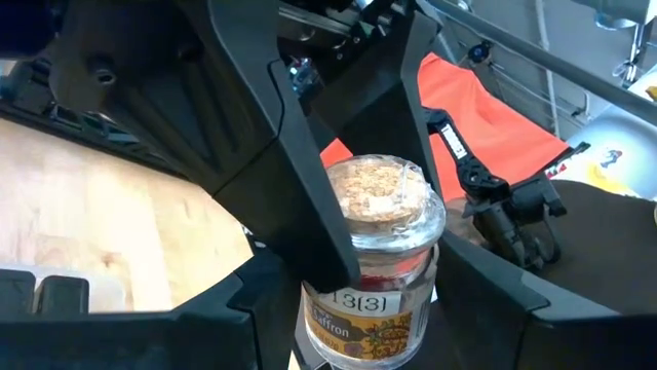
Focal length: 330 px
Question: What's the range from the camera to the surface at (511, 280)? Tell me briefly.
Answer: Close to 3 in.

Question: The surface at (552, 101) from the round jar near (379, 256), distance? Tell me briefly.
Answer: Roughly 149 in.

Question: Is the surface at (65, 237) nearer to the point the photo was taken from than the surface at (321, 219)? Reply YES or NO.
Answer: NO.

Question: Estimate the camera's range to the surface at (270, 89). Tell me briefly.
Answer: Depth: 3 in.

